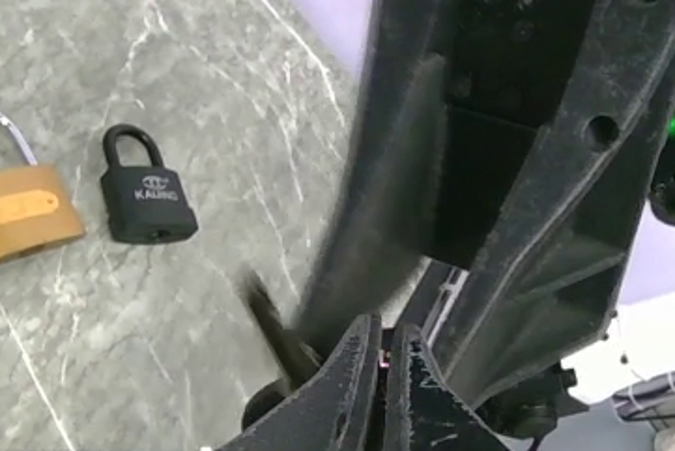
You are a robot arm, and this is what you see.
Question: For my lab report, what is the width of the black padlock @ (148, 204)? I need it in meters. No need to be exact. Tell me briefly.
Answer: Width-wise, the black padlock @ (148, 204) comes in at 0.05 meters.

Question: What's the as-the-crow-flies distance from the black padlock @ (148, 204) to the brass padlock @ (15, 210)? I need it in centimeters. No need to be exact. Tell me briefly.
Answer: As the crow flies, the black padlock @ (148, 204) to the brass padlock @ (15, 210) is 8 centimeters.

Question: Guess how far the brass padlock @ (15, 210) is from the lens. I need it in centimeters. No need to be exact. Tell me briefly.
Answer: Along the camera's viewing axis, the brass padlock @ (15, 210) is 43 centimeters out.

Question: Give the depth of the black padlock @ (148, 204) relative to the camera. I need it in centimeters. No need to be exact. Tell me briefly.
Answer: The black padlock @ (148, 204) is at a depth of 49 centimeters.

